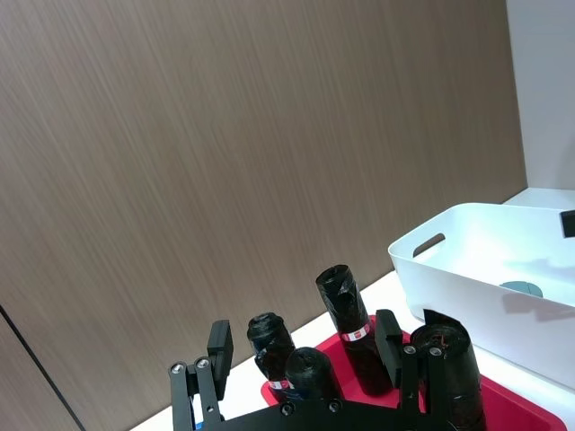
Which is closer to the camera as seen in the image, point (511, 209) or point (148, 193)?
point (148, 193)

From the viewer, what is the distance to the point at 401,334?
0.16 meters

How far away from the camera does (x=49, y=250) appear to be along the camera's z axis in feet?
1.45

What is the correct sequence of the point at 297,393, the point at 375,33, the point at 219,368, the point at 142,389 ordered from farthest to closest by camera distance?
the point at 375,33 → the point at 142,389 → the point at 297,393 → the point at 219,368

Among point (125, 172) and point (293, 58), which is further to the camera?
point (293, 58)

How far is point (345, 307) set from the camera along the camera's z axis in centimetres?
39.6

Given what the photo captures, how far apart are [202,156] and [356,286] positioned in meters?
0.28

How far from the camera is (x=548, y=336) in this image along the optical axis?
0.35m

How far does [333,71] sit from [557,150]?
523 mm

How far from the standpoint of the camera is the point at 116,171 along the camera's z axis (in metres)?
0.46

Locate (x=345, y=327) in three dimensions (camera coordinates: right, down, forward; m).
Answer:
(0.064, 0.133, 0.403)

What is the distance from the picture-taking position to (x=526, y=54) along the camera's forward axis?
2.348 ft

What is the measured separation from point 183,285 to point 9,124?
293 millimetres

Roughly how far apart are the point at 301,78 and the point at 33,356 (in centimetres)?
53.5

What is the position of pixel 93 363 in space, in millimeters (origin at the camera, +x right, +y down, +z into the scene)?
(-266, 207, 478)

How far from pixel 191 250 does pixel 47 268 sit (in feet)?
0.59

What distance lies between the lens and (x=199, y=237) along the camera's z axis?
521 mm

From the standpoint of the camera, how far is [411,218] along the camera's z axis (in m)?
0.70

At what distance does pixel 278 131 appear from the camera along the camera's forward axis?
21.79 inches

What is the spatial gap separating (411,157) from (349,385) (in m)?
0.42

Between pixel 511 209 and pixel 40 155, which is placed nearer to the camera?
pixel 40 155

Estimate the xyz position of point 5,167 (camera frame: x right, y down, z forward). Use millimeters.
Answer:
(-332, -51, 411)

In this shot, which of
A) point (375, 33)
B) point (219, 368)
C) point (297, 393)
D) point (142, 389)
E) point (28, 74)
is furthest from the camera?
point (375, 33)
